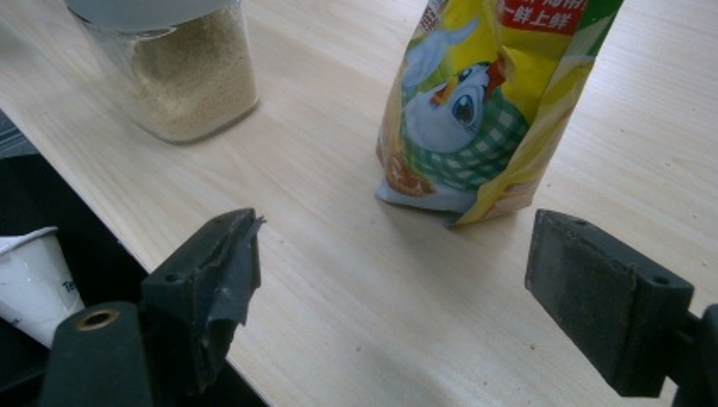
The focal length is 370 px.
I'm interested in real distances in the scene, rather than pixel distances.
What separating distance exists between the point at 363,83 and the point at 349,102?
0.079 ft

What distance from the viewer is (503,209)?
17.9 centimetres

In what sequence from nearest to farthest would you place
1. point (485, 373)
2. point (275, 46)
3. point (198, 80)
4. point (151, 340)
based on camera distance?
point (151, 340) < point (485, 373) < point (198, 80) < point (275, 46)

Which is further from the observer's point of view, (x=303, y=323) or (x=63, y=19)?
(x=63, y=19)

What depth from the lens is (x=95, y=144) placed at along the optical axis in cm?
21.9

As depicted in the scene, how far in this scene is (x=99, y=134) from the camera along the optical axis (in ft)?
0.737

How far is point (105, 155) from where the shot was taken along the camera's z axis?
214mm

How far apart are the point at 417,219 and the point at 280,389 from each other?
0.101 metres

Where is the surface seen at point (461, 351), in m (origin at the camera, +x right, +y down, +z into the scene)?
(0.042, 0.061, 0.151)

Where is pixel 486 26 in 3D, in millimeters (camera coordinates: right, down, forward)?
(41, -57, 117)

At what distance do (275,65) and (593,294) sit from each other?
10.26 inches

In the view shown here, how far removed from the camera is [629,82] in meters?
0.280

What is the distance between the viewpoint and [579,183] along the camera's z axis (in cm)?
21.2

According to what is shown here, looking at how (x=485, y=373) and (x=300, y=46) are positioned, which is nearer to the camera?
(x=485, y=373)

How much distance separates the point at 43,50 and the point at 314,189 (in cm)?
25.9

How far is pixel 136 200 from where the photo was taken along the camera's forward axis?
19.3cm

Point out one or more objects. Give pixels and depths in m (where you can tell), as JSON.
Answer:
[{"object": "white paper cup", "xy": [29, 275]}, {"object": "jar", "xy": [182, 72], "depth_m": 0.187}, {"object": "pouch", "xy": [491, 102], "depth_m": 0.110}]

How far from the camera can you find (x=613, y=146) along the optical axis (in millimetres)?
234
